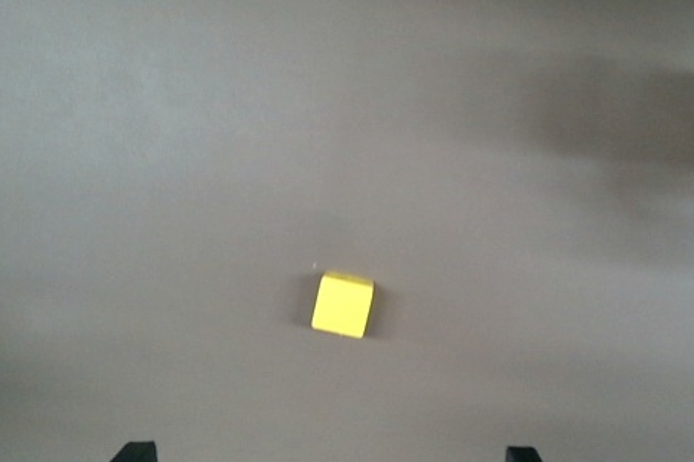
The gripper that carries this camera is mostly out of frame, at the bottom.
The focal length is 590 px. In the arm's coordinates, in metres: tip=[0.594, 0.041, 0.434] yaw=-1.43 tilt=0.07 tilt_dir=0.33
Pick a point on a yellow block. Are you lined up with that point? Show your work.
Yellow block: at (342, 307)
Spot straight below the gripper: (366, 292)
Error right in the picture ≈ -0.022 m
Error up in the picture ≈ -0.013 m
Picture right, in the arm's axes = (cos(yaw), sin(yaw)) = (cos(-1.43), sin(-1.43)) = (0.140, -0.990)
Picture up, in the arm's axes = (-sin(yaw), cos(yaw)) = (0.990, 0.140)
Move = error right × picture right + error up × picture up = -0.022 × (0.140, -0.990) + (-0.013) × (0.990, 0.140) = (-0.016, 0.020) m
New position = tip + move = (0.594, 0.041) + (-0.016, 0.020) = (0.578, 0.061) m
Length of the move = √((-0.016)² + 0.020²) = 0.026 m
Lined up (within 0.02 m)? 0.026 ≥ 0.02, so no
